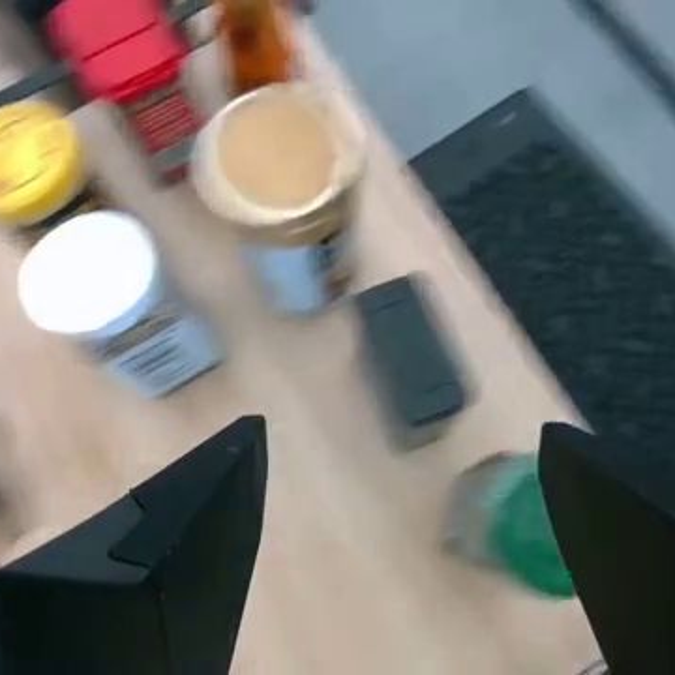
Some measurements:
Which one are the fingertips closer to: the dark square tin at [407, 351] or the tan-lidded jar at [280, 160]?
Answer:
The dark square tin is the nearer one.
For the fingertips to meet the green-lidded jar at [507, 525], what sideways, vertical and forward/back shift is required?
Answer:
You'd move 3.8 centimeters right, 6.5 centimeters down and 6.1 centimeters forward.
The white-capped shaker at [89, 272] sideways from the fingers: how far?
Answer:
Around 10.5 centimeters left.
Is the white-capped shaker at [89, 272] higher or lower than the gripper's aim point in the wrist camera, and by what distance?
Answer:
Around 0.2 centimeters up, I think.
